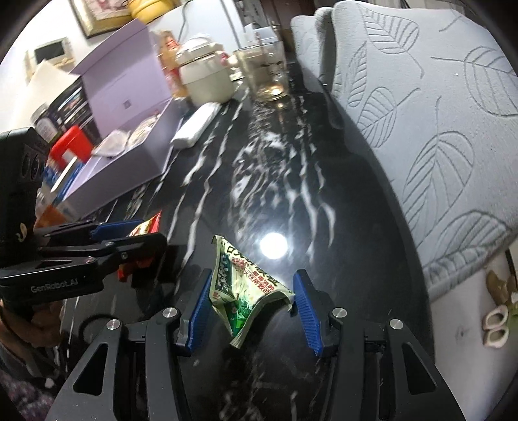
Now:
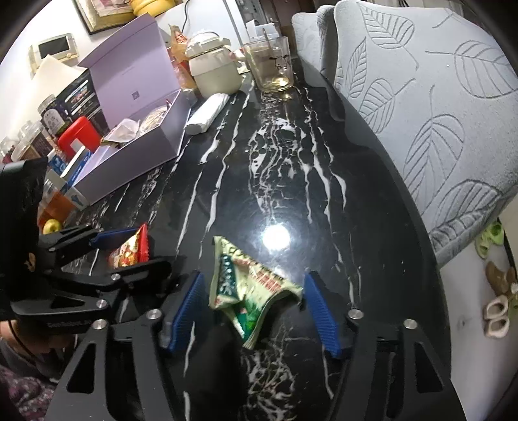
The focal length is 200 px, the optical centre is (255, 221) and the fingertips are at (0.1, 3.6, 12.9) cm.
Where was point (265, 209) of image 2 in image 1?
[243, 242]
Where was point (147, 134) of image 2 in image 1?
[135, 148]
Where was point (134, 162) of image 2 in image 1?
[122, 177]
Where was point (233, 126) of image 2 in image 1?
[220, 142]
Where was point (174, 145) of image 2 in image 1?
[159, 162]
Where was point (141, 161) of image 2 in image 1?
[127, 177]
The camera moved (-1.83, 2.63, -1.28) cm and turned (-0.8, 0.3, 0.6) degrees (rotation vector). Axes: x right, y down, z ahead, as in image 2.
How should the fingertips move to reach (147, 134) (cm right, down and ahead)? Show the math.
In image 1: (135, 148)
Lens distortion: too large to triangulate
Depth ≈ 23.3 cm
Right of the camera ≈ -15.1 cm
Down from the camera ≈ -12.2 cm
From the fingertips = (right, down, depth) - fingertips = (-15.1, -12.2, 23.3) - (0.1, 3.6, 12.9) = (-15.2, -15.8, 10.4) cm
Between the fingers? no
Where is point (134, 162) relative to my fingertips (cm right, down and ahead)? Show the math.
In image 1: (122, 177)
Lens distortion: too large to triangulate
Depth ≈ 26.1 cm
Right of the camera ≈ -18.8 cm
Down from the camera ≈ -9.1 cm
From the fingertips = (right, down, depth) - fingertips = (-18.8, -9.1, 26.1) - (0.1, 3.6, 12.9) = (-18.9, -12.7, 13.2) cm
Between the fingers? no
